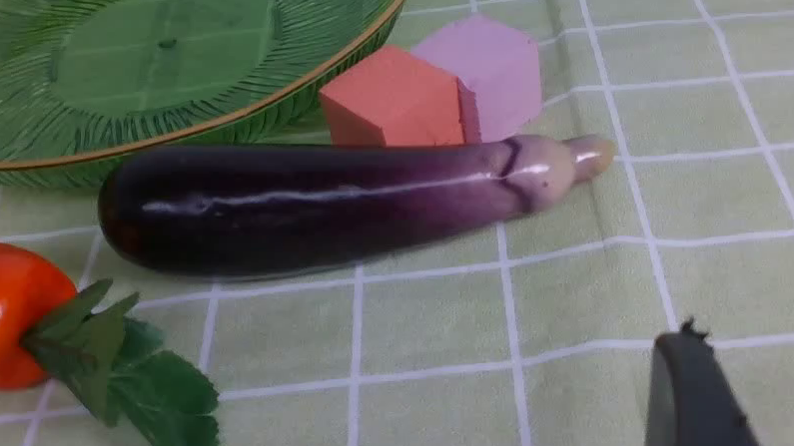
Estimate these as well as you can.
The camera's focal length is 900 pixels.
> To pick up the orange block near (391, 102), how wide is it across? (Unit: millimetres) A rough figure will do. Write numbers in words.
Forty-eight millimetres.
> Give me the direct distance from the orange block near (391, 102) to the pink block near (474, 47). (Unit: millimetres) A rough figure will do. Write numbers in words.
Forty-one millimetres.
